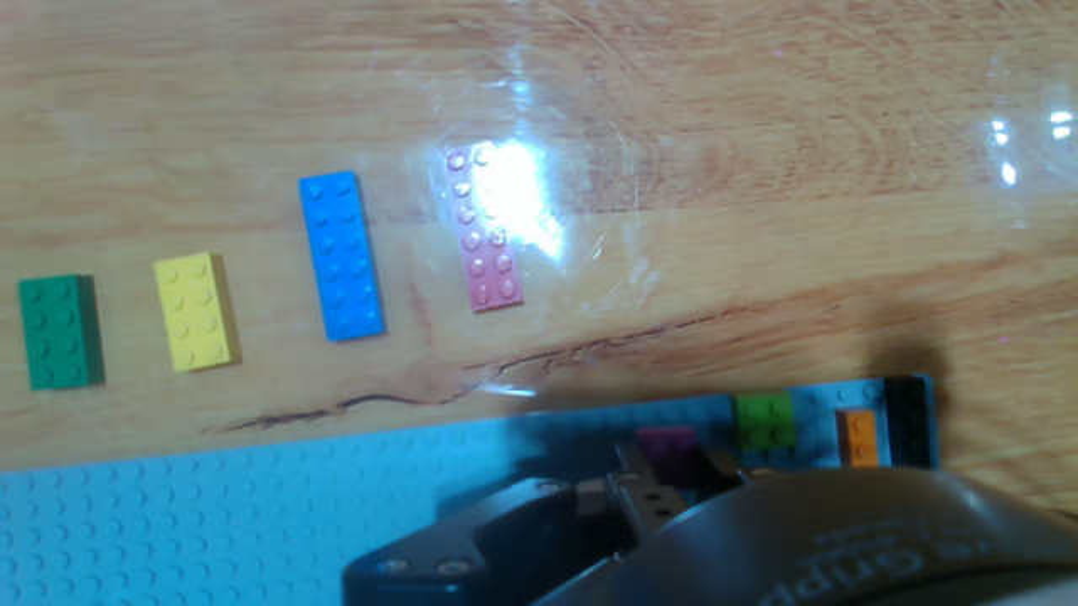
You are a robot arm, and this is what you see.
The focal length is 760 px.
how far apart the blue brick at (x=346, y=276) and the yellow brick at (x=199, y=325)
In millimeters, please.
44
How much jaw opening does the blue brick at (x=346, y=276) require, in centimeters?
1.6
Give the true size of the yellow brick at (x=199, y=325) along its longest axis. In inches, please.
1.3
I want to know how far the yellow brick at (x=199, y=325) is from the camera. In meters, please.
0.221
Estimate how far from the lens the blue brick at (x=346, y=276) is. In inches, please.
8.8
